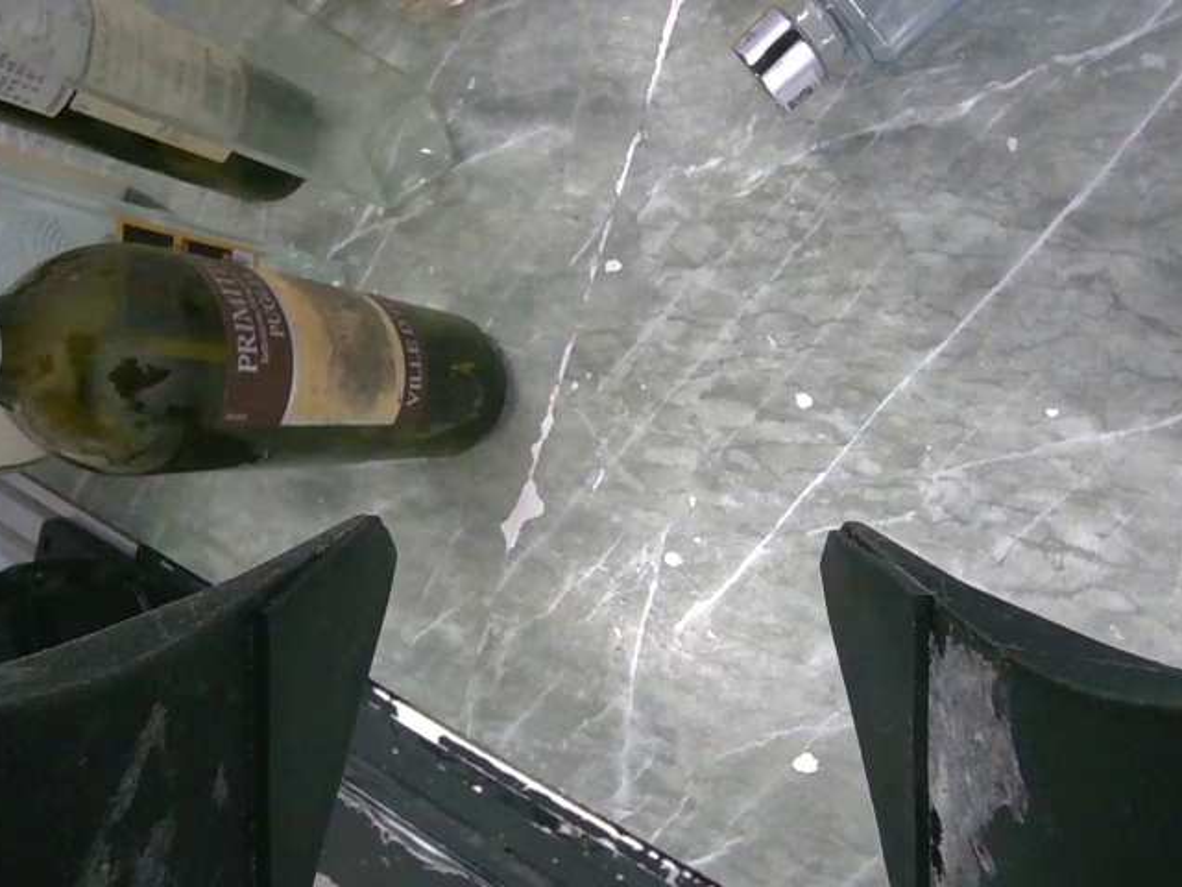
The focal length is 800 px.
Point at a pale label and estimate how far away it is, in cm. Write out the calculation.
Position in the image: (325, 342)
Edges: (312, 283), (312, 425)
Span in the image = 425 - 283 = 142 px
Actual span ≈ 5.3 cm
Depth = focal length · actual span / span in the image = 800 · 5.3 / 142 = 29.9 cm
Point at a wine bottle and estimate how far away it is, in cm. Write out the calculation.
Position in the image: (168, 361)
Edges: (173, 254), (173, 472)
Span in the image = 472 - 254 = 218 px
Actual span ≈ 6.9 cm
Depth = focal length · actual span / span in the image = 800 · 6.9 / 218 = 25.3 cm
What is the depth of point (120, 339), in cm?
22.7
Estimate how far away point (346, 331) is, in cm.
29.8
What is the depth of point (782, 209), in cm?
35.3
